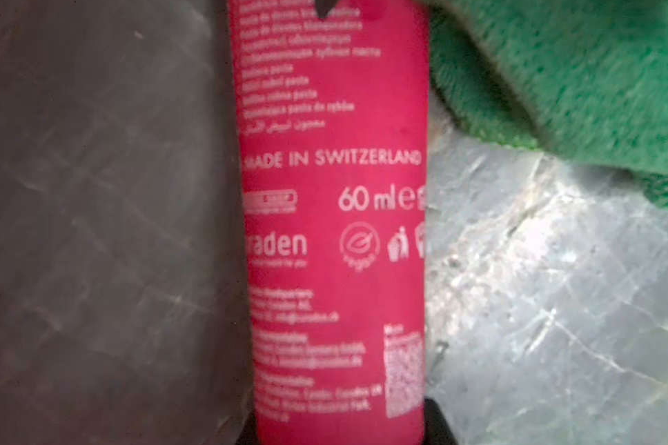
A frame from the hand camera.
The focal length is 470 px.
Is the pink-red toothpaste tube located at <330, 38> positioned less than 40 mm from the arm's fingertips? no
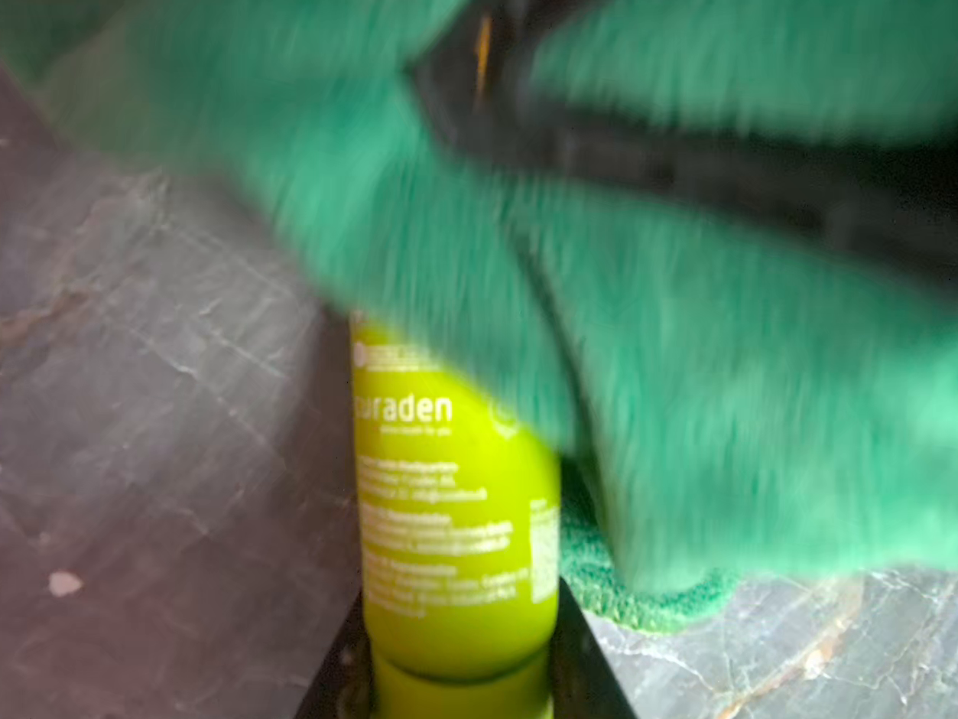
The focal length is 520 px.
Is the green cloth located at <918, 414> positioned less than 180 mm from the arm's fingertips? yes
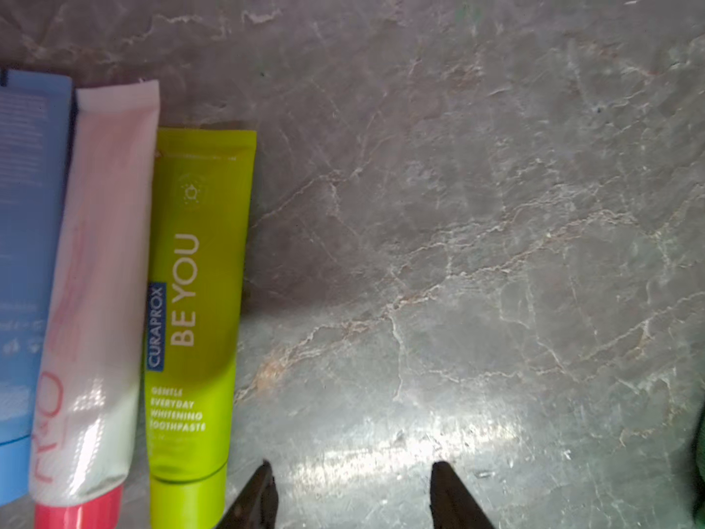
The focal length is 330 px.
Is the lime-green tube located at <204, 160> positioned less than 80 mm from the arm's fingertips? no
